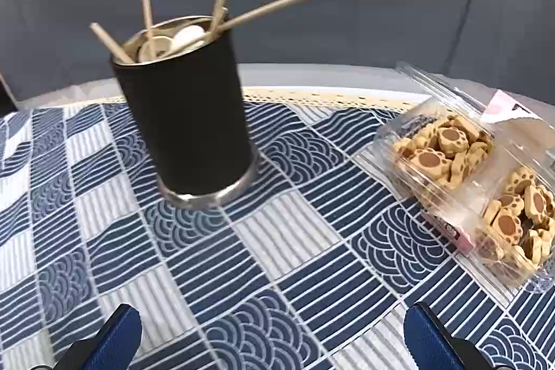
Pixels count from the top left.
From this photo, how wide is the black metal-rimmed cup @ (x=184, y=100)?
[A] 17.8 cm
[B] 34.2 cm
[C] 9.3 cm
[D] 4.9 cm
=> [C] 9.3 cm
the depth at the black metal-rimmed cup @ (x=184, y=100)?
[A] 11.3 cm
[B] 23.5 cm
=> [B] 23.5 cm
